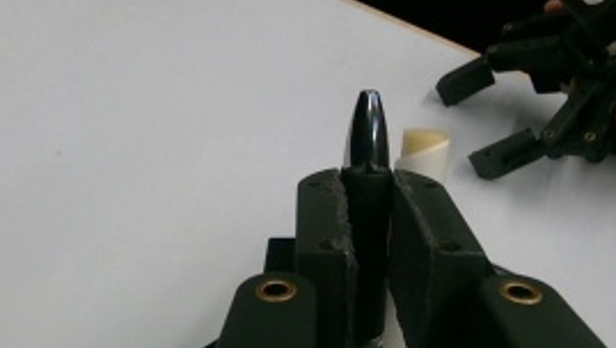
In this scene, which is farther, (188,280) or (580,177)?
(580,177)

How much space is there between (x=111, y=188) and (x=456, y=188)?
199 mm

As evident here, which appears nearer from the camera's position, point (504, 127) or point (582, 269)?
point (582, 269)

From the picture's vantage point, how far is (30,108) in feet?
0.946

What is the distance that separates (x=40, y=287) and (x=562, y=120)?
11.13 inches

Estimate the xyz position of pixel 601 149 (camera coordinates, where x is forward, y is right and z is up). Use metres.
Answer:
(0.276, 0.167, 0.014)

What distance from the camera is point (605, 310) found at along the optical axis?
0.844 feet

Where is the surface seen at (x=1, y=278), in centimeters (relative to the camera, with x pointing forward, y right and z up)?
(21.4, -13.1, -4.5)

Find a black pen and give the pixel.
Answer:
(365, 140)

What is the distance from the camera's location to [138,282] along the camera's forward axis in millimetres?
223

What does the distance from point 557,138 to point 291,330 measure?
26.5 centimetres

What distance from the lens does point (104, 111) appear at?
29.8 cm

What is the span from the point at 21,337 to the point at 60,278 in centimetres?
2.9

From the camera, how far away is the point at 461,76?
351 mm

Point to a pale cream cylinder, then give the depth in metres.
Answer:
(422, 147), 0.098 metres

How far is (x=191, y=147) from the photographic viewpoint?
289mm

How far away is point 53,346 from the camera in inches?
7.78

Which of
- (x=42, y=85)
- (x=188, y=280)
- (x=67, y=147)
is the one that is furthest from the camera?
(x=42, y=85)

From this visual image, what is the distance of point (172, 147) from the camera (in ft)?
0.940
